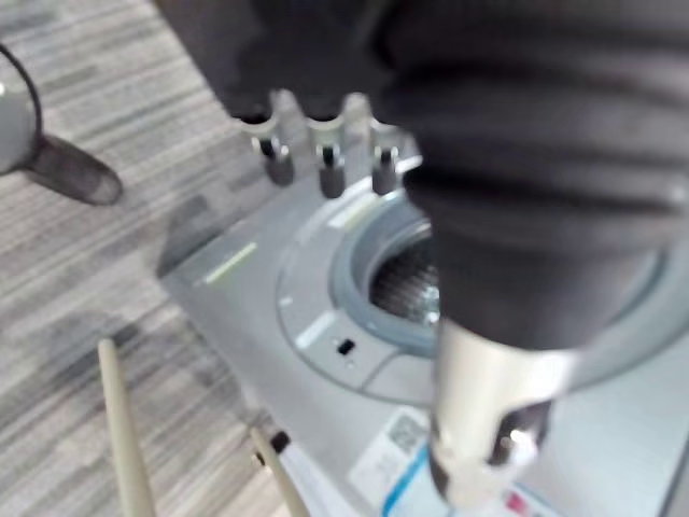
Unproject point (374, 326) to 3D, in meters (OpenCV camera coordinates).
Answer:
(0.019, 0.060, 0.318)

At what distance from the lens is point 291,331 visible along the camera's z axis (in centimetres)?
35.1

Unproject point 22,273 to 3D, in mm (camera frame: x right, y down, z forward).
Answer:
(-469, 11, 455)

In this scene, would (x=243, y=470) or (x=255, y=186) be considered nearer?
(x=255, y=186)

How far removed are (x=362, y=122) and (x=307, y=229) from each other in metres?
0.403

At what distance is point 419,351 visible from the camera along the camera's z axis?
280 mm

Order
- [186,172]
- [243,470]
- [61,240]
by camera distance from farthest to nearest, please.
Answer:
[243,470] → [186,172] → [61,240]

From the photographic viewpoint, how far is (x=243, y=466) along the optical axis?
82.4cm

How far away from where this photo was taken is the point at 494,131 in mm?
46

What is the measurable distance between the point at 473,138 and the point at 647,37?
0.069 ft

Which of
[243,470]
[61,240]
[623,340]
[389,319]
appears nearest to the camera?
[623,340]

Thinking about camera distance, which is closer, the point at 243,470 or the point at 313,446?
the point at 313,446

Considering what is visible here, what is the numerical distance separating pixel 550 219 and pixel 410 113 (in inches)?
1.07

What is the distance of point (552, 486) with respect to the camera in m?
0.179

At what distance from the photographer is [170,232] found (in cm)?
56.7

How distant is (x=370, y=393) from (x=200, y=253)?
0.432 metres

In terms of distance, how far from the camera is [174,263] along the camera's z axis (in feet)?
1.919

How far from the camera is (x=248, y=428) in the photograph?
2.617ft

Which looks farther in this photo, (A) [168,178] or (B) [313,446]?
(A) [168,178]

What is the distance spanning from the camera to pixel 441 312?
70 mm

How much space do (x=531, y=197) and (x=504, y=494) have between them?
7.97 inches

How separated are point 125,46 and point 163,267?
33.4 centimetres

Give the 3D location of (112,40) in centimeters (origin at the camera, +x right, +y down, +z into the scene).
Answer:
(-34.0, -31.5, 45.6)
